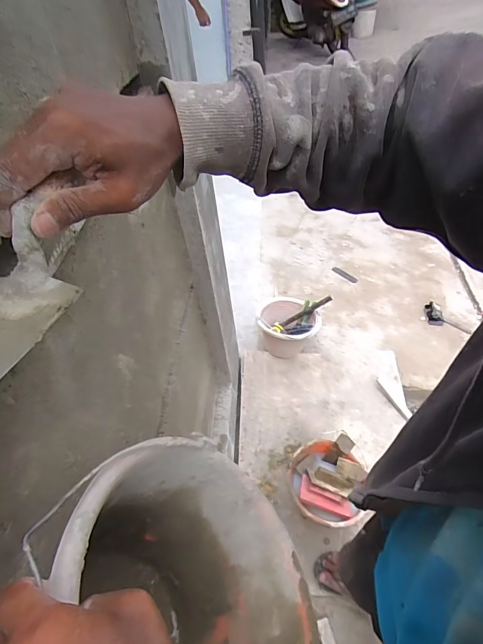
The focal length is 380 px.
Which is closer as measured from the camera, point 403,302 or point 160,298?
point 160,298

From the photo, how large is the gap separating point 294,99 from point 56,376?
1.062 feet

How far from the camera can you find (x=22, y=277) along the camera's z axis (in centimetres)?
24.0

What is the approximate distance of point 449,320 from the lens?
1614 mm

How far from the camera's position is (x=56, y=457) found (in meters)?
0.364

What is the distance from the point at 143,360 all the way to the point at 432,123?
499 millimetres

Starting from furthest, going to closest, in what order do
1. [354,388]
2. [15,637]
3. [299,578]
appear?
[354,388], [299,578], [15,637]

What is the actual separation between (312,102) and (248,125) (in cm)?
5.6

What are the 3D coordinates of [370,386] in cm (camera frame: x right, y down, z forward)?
(47.5, 23.5, 138.5)

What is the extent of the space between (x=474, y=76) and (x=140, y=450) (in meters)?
0.367

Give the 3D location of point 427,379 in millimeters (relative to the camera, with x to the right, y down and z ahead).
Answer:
(707, 221, 1436)

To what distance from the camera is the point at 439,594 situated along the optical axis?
277 millimetres

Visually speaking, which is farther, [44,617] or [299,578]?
[299,578]

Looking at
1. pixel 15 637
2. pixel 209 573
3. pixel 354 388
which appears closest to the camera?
pixel 15 637

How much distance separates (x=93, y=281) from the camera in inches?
17.40

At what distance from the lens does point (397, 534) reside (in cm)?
35.7

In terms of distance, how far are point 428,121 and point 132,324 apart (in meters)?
0.449

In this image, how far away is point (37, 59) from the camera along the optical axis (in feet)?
1.098

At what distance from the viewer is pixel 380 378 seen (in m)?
1.394

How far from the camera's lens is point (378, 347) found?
1.515 meters

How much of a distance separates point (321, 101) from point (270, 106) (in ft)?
0.142

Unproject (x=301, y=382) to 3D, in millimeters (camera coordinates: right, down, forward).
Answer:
(223, 225, 1401)

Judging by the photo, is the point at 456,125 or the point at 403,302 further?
the point at 403,302
